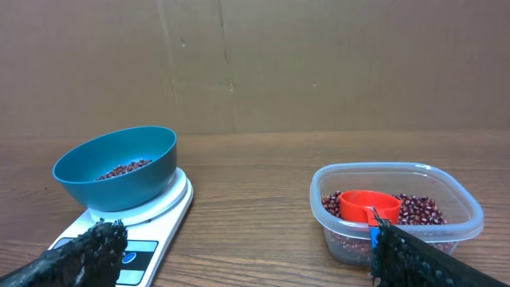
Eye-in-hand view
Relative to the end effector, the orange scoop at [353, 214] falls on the right.
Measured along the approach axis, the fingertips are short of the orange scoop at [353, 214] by 5.8 in.
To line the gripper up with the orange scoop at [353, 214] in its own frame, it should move 4.2 in to the right and 4.4 in down.
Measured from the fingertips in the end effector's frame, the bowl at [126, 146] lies 8.8 in to the left, 4.8 in down and 13.1 in forward.
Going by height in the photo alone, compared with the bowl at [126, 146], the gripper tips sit lower.
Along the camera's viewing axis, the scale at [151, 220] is 13.7 in out.
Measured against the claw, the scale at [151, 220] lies left.
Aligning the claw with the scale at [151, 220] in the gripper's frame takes 5.4 in to the left and 6.7 in down.
